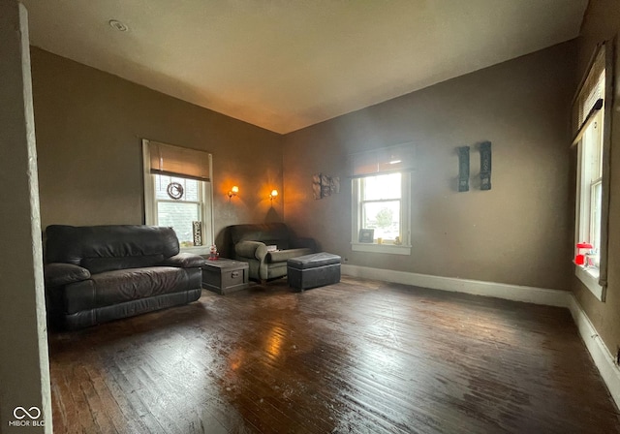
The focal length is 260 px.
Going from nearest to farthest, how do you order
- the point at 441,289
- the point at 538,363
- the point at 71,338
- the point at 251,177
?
the point at 538,363
the point at 71,338
the point at 441,289
the point at 251,177

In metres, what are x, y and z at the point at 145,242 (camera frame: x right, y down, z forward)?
(-2.32, 0.36, 3.63)

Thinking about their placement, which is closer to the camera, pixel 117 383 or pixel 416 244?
pixel 117 383

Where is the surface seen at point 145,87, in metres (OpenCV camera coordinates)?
(-2.59, -2.04, 4.06)

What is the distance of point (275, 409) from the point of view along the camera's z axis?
58.4 inches

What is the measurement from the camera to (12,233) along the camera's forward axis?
0.61 metres

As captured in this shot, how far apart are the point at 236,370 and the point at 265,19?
3.28 metres

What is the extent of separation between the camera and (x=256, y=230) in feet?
17.1

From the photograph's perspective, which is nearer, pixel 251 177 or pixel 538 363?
pixel 538 363

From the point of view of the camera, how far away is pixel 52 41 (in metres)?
3.06

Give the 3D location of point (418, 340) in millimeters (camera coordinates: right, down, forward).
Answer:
(967, 1106, 2305)

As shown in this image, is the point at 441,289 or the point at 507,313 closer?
the point at 507,313

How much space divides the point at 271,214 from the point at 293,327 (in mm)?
3676

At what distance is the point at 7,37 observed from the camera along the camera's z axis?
0.60m

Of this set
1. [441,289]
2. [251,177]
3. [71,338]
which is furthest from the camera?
[251,177]

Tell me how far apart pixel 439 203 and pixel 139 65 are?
15.4 ft

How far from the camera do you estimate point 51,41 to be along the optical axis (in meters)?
3.06

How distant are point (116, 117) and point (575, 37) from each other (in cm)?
598

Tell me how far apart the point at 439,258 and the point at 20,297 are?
4.27 metres

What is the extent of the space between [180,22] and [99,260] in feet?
9.76

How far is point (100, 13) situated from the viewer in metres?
2.62

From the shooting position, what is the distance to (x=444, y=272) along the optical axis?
3877 mm

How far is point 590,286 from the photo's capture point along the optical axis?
2.14 m
